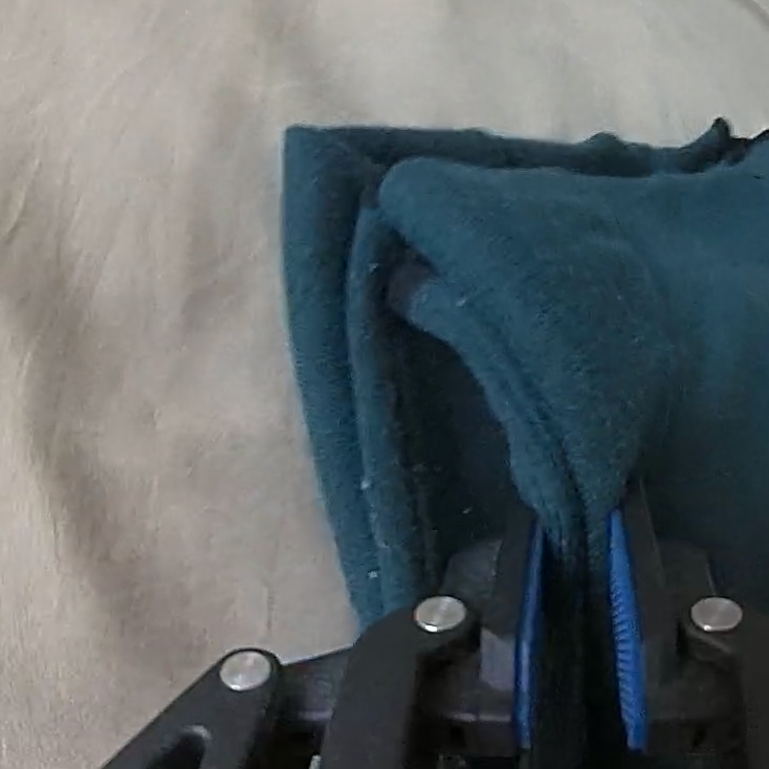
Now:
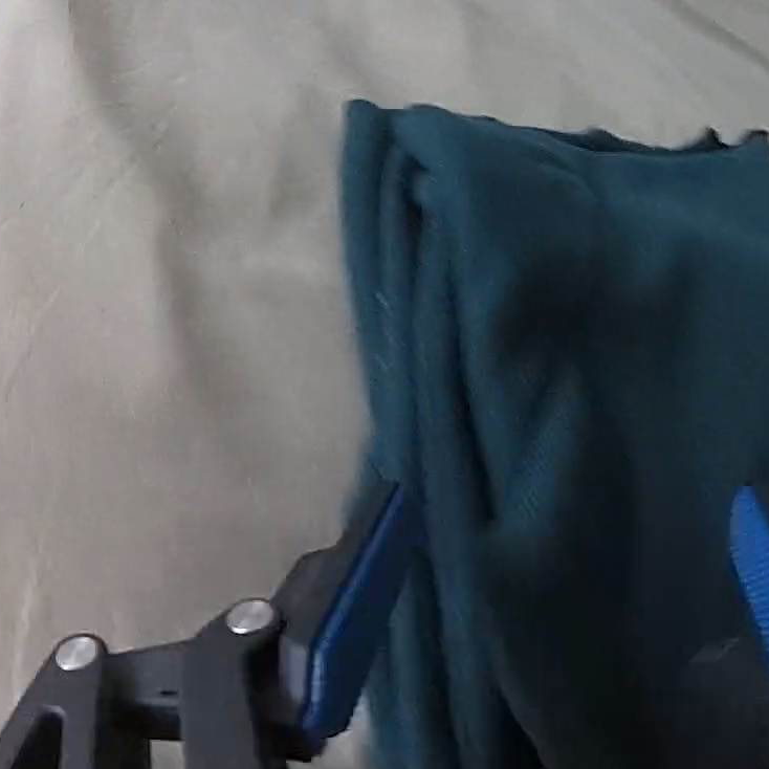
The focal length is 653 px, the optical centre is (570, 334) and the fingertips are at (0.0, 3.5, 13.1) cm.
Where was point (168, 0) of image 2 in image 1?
out of view
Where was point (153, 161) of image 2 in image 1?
[9, 270]
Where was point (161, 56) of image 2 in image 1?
[16, 69]
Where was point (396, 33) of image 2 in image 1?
out of view
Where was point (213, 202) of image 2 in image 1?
[102, 324]
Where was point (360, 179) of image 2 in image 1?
[313, 250]
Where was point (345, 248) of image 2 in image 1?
[295, 368]
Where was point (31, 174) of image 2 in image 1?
out of view
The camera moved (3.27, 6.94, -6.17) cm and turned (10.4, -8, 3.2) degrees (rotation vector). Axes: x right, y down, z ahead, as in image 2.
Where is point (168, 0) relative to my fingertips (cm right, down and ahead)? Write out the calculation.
In image 1: out of view, so can't triangulate
Depth ~ 21.2 cm
Right of the camera ~ -17.2 cm
Down from the camera ~ -14.3 cm
Offset = (right, down, depth) - fingertips = (-17.2, -14.3, 21.2) - (0.0, 3.5, 13.1) = (-17.2, -17.8, 8.1) cm
Is that point where the fingertips would close? no
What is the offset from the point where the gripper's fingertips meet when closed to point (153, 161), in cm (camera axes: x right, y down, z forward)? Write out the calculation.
In image 1: (9, 270)
Lens distortion: too large to triangulate
Depth ~ 17.8 cm
Right of the camera ~ -13.8 cm
Down from the camera ~ -5.7 cm
Offset = (right, down, depth) - fingertips = (-13.8, -5.7, 17.8) - (0.0, 3.5, 13.1) = (-13.8, -9.2, 4.7) cm
Is that point where the fingertips would close? no
